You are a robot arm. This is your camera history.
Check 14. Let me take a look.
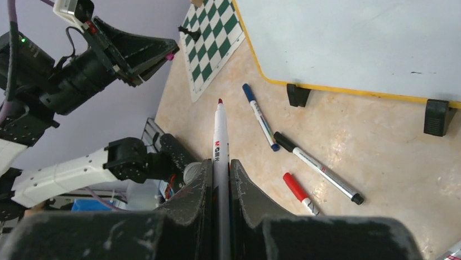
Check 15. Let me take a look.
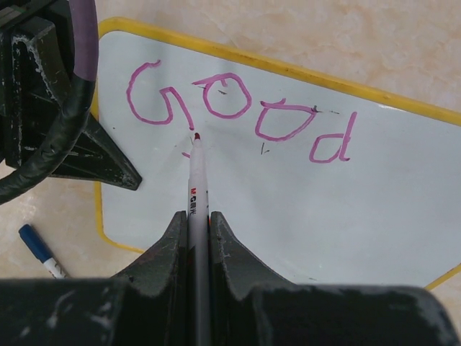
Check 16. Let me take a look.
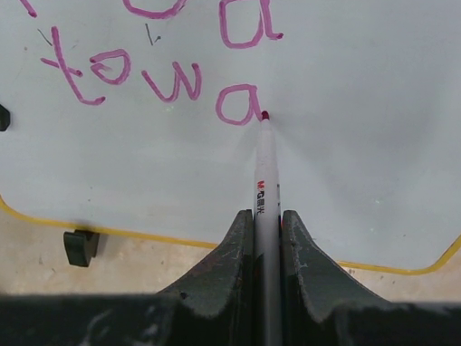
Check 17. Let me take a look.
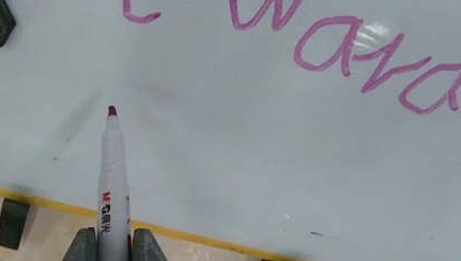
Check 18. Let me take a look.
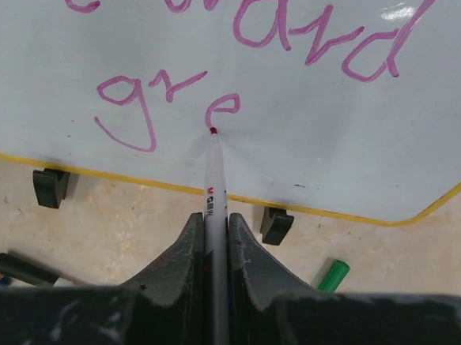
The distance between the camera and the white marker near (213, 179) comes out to 157 millimeters.
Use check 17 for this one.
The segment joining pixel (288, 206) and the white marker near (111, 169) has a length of 121 millimeters.
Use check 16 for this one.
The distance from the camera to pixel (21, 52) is 181 millimeters.
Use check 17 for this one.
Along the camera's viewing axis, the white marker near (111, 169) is 153 millimeters out.
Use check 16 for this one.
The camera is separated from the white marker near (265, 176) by 155 millimeters.
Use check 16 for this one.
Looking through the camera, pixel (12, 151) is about 232 millimeters away.
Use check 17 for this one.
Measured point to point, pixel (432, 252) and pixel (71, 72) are 212 millimeters apart.
